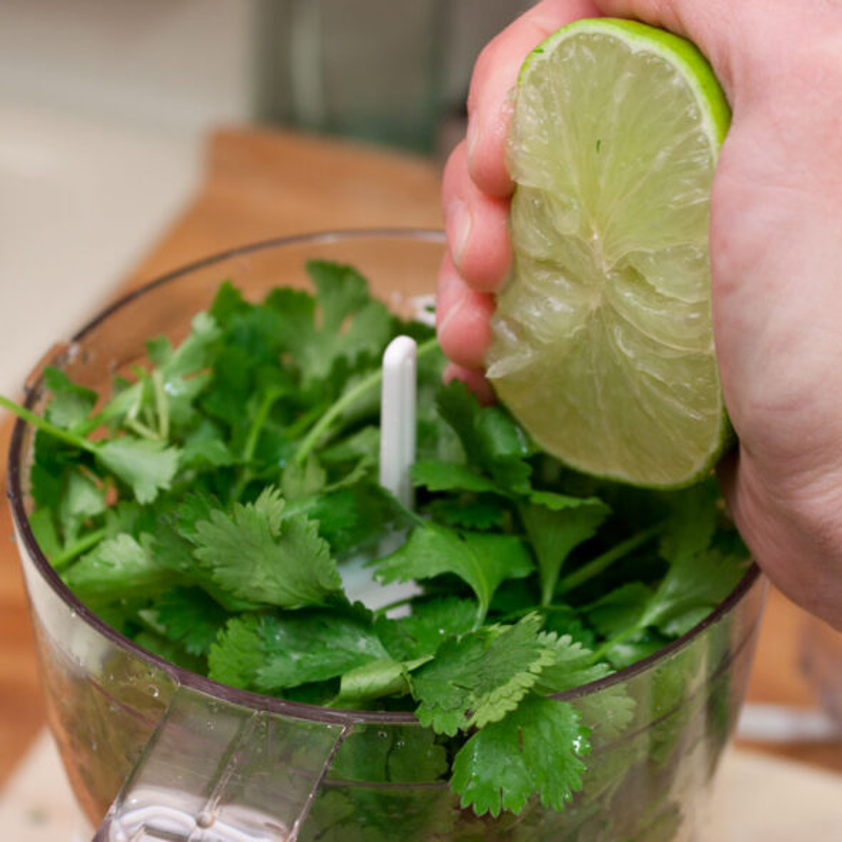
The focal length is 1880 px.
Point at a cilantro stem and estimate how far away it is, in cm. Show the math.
Position in the image: (346, 404)
Edges: (293, 457), (434, 337)
Apparent size = sqrt((434 - 293)^2 + (457 - 337)^2) = 185 px
Actual size: about 2.8 cm
Distance from the camera = focal length * actual size / apparent size = 1880 * 2.8 / 185 = 28.5 cm
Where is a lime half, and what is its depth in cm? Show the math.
Position in the image: (615, 254)
Edges: (607, 19), (615, 477)
Apparent size = sqrt((615 - 607)^2 + (477 - 19)^2) = 458 px
Actual size: about 6.1 cm
Distance from the camera = focal length * actual size / apparent size = 1880 * 6.1 / 458 = 25.0 cm
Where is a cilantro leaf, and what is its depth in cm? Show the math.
Position in the image: (293, 648)
Edges: (209, 660), (378, 640)
Apparent size = sqrt((378 - 209)^2 + (660 - 640)^2) = 170 px
Actual size: about 2.2 cm
Distance from the camera = focal length * actual size / apparent size = 1880 * 2.2 / 170 = 24.3 cm
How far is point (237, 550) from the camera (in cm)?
24.6
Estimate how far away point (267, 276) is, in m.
0.328
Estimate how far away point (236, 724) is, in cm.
23.2
